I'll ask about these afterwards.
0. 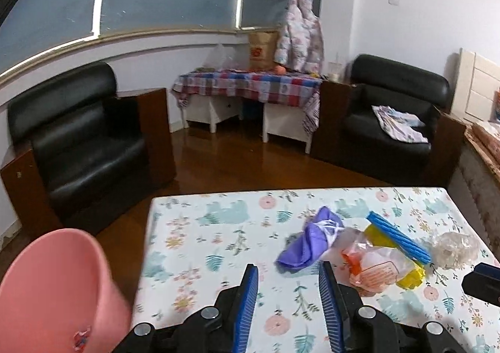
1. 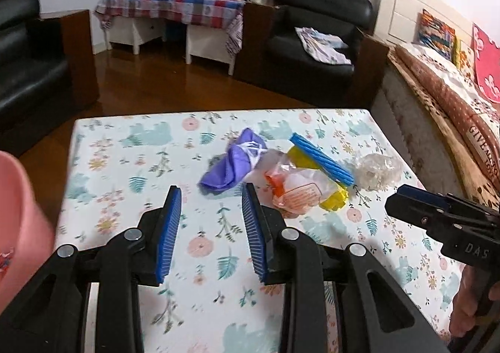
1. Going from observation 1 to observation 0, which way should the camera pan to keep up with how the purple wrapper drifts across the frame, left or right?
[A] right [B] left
[A] right
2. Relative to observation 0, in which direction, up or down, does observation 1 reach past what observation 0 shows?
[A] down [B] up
[A] down
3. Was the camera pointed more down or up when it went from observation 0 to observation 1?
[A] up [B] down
[B] down
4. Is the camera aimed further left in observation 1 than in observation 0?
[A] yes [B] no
[B] no
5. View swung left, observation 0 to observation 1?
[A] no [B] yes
[A] no
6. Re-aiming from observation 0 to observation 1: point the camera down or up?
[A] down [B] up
[A] down
